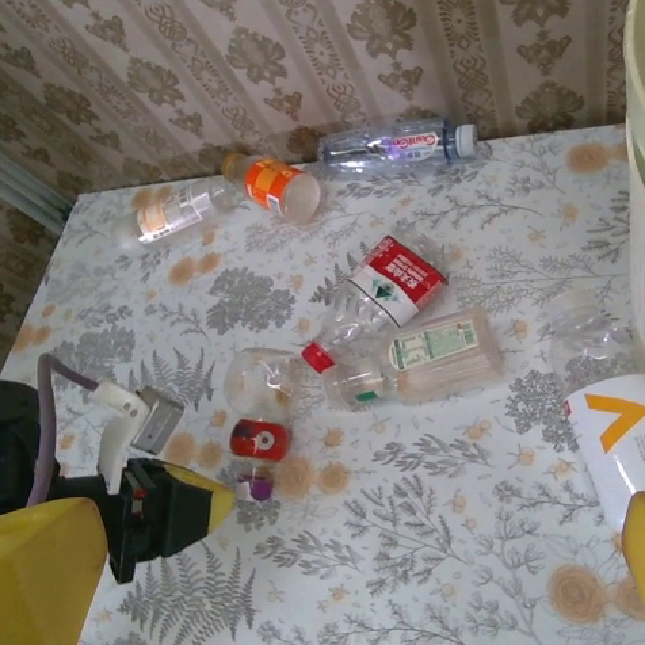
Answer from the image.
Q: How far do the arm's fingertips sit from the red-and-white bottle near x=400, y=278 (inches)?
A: Measured at the fingertips, my distance to the red-and-white bottle near x=400, y=278 is 17.0 inches.
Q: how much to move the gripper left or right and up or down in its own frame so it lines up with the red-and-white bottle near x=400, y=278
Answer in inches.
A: The alignment correction needed for the red-and-white bottle near x=400, y=278 in the gripper's own frame is 1.7 inches right and 4.4 inches down.
